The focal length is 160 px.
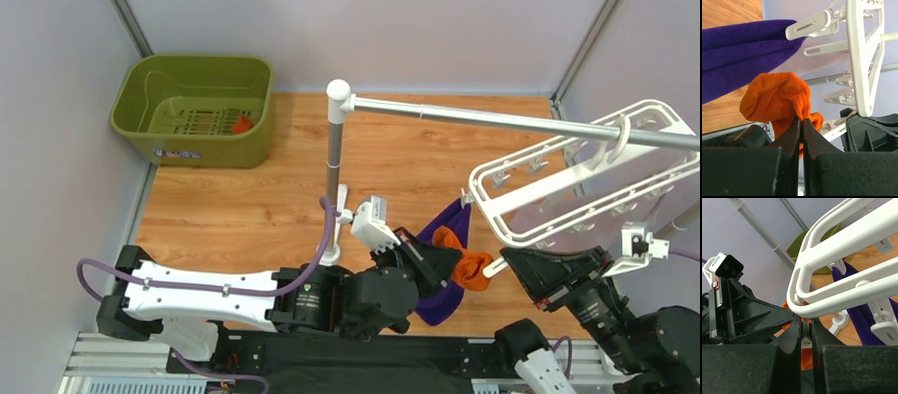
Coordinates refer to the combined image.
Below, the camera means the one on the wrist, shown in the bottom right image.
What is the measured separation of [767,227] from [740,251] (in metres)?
0.222

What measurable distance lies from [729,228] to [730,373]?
0.951 metres

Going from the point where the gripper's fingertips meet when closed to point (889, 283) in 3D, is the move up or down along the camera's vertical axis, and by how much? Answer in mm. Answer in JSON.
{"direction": "up", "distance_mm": 27}

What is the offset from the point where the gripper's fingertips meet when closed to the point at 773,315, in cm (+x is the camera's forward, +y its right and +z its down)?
(6.0, -4.2, 0.6)

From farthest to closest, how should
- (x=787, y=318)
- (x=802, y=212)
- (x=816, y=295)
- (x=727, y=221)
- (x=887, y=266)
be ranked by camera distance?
(x=802, y=212)
(x=727, y=221)
(x=787, y=318)
(x=816, y=295)
(x=887, y=266)

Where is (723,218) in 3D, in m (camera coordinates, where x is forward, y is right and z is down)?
(0.813, -0.389, -0.392)

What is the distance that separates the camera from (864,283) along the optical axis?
0.308 feet

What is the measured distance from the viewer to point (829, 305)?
0.349 ft

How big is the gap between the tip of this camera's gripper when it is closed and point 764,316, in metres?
0.084

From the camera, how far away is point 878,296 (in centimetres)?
9.0

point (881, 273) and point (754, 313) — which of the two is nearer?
point (881, 273)

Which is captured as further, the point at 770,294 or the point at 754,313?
the point at 770,294

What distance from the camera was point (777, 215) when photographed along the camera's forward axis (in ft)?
3.231

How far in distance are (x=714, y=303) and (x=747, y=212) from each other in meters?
0.216

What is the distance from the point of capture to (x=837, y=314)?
1.905 ft

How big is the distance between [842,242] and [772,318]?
0.434 feet

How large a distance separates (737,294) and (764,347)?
0.220m

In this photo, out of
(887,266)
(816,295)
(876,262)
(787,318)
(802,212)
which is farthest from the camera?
(802,212)

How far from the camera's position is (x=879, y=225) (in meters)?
0.101

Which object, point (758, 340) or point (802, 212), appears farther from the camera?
point (802, 212)

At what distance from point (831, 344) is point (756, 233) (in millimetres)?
962

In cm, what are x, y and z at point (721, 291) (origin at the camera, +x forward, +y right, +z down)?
(22.2, -10.8, -0.6)

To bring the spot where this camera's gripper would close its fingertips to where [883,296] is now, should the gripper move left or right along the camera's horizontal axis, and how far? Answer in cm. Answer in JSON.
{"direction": "right", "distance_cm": 4.2}

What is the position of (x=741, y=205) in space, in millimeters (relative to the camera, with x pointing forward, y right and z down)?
(316, -115, -179)

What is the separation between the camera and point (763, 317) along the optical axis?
21.2 centimetres

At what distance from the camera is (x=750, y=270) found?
3.020 feet

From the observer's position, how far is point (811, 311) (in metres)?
0.115
